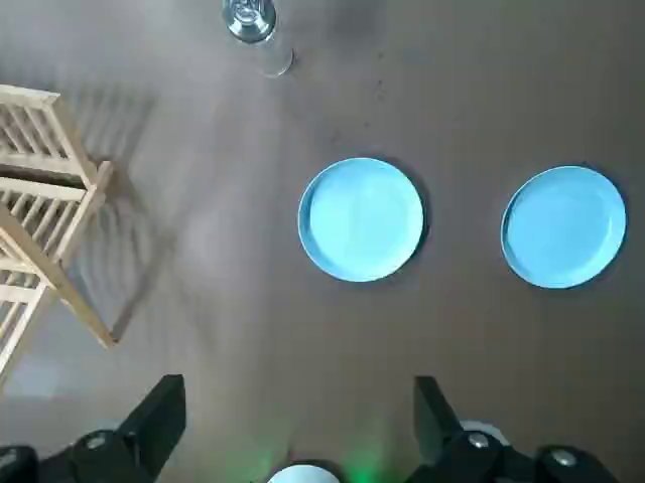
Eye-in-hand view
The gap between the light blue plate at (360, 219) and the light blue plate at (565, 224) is 4.7 inches.
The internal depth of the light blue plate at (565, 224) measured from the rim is 0.5 inches.
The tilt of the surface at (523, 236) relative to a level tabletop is 1°.
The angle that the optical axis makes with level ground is 79°.
